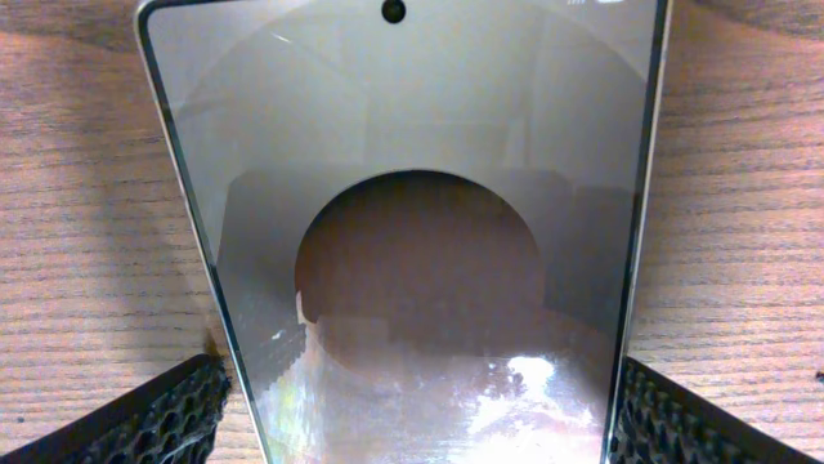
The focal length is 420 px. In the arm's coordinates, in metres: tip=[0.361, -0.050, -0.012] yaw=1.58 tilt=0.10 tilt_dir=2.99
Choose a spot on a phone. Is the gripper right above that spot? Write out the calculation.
Phone: pixel (410, 137)
Where the gripper would land: (410, 380)
Offset right in the picture ≈ 0.000 m
Offset up in the picture ≈ 0.055 m
Picture right, in the arm's axes = (cos(yaw), sin(yaw)) = (cos(1.58), sin(1.58)) = (-0.009, 1.000)
Picture up, in the arm's axes = (-sin(yaw), cos(yaw)) = (-1.000, -0.009)
Move = offset right × picture right + offset up × picture up = 0.000 × (-0.009, 1.000) + 0.055 × (-1.000, -0.009) = (-0.055, 0.000) m
Target = tip + move = (0.361, -0.050) + (-0.055, 0.000) = (0.306, -0.050) m
Distance to move = √((-0.055)² + 0.000²) = 0.055 m
Lined up (within 0.02 m)? 0.055 ≥ 0.02, so no
